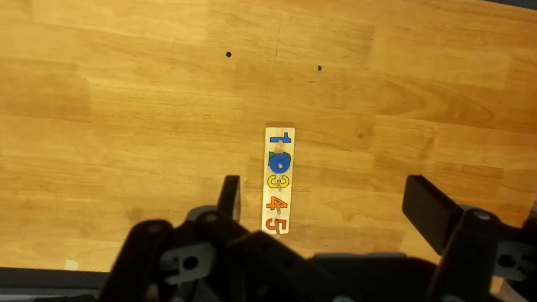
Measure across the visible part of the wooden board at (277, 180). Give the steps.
Physical size ≈ 5.4 cm
Opposite edges: (263, 180), (291, 181)
Size in the image = √((291 − 263)² + (181 − 180)²) = 28 px
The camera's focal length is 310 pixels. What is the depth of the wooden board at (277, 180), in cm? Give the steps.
Depth = focal length × physical size ÷ size in the image = 310 × 5.4 ÷ 28 = 59.8 cm
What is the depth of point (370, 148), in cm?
59.2
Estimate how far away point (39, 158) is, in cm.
54.9
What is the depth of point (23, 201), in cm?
56.8
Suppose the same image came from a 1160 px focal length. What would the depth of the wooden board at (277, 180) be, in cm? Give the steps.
Depth = focal length × physical size ÷ size in the image = 1160 × 5.4 ÷ 28 = 223.7 cm
